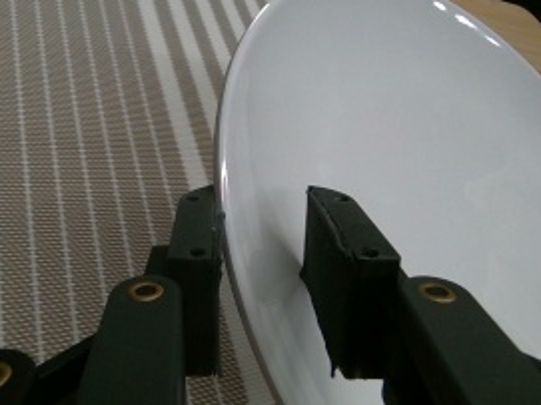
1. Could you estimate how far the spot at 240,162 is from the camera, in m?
Somewhere near 0.106 m.
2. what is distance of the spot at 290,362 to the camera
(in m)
It's about 0.088 m away.
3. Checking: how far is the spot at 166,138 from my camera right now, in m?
Roughly 0.230 m.
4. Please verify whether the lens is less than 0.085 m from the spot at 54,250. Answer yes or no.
no
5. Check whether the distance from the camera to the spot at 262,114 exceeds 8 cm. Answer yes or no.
yes
